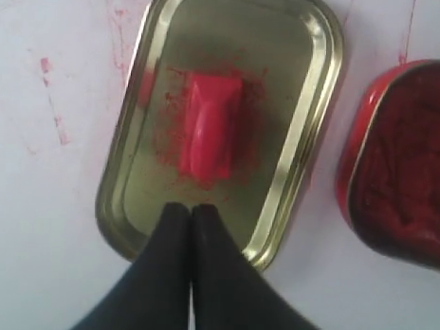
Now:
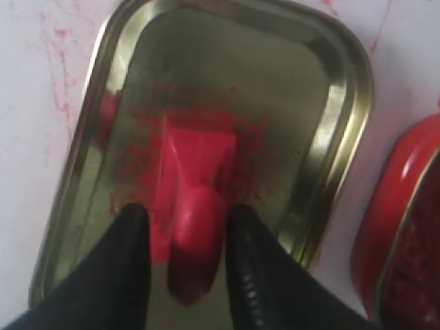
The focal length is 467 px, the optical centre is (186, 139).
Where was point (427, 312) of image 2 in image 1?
[393, 221]
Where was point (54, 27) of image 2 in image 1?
[115, 9]
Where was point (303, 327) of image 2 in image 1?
on the gripper
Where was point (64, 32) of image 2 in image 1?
[121, 12]
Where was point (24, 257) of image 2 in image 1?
[91, 176]
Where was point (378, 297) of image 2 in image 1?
[349, 198]
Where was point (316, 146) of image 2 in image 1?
[304, 92]
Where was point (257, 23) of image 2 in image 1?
[258, 1]
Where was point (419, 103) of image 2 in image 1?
[384, 59]
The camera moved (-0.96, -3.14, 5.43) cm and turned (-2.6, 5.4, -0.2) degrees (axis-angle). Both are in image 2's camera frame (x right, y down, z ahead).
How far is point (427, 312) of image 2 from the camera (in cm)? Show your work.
Match in image 1: (393, 221)
Lens distortion: small
With the camera's turn undone = (393, 221) rotated by (2.6, -5.4, 0.2) degrees = (341, 197)
Parallax in y = 197 - 312 = -115 px
Pixels from centre = 197 - 139 = 58 px
Depth = (focal length * move down - pixels from centre * move ahead) / parallax = (467 * (-3.14) - 58 * 5.43) / (-115) = (-1466.38 - 314.94) / (-115) = -1781.32 / (-115) = 15.5 cm
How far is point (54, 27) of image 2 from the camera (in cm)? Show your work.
Match in image 1: (115, 9)
Lens distortion: small
With the camera's turn undone = (115, 9) rotated by (2.6, -5.4, 0.2) degrees = (68, -17)
Parallax in y = -17 - 27 = -44 px
Pixels from centre = -17 - 139 = -156 px
Depth = (focal length * move down - pixels from centre * move ahead) / parallax = (467 * (-3.14) - (-156) * 5.43) / (-44) = (-1466.38 - (-847.08)) / (-44) = -619.3 / (-44) = 14.1 cm
